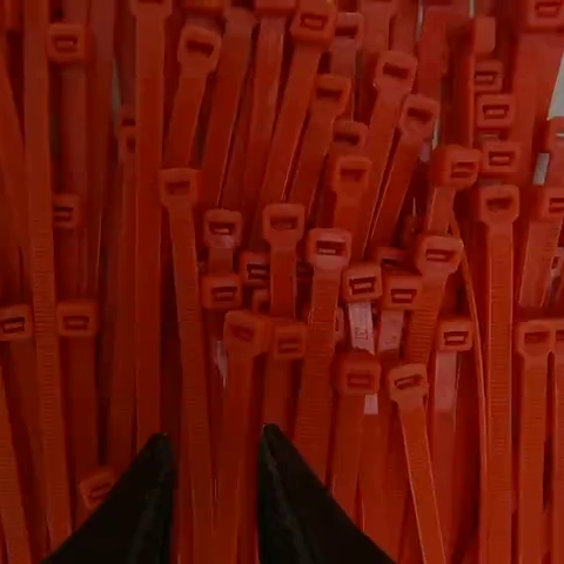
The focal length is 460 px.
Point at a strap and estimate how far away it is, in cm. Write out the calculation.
Location: (328, 246)
Edges: (306, 463), (330, 229)
Size in the image = √((330 - 306)² + (463 - 229)²) = 235 px
Real size ≈ 4.8 cm
Distance = focal length × real size / size in the image = 460 × 4.8 / 235 = 9.4 cm
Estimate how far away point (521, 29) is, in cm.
10.6
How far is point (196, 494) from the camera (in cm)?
11.2
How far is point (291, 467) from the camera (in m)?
0.083
